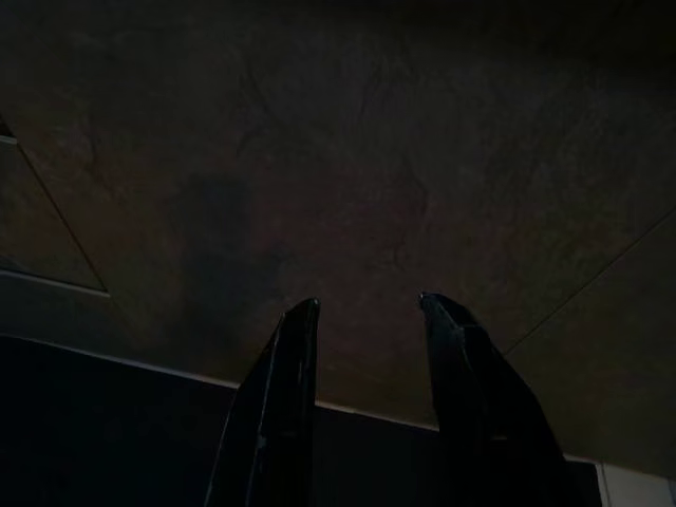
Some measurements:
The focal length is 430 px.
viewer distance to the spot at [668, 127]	244 mm
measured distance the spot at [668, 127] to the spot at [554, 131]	60 mm
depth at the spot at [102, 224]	415 mm
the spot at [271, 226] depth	363 mm
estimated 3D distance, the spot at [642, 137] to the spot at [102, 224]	446 mm
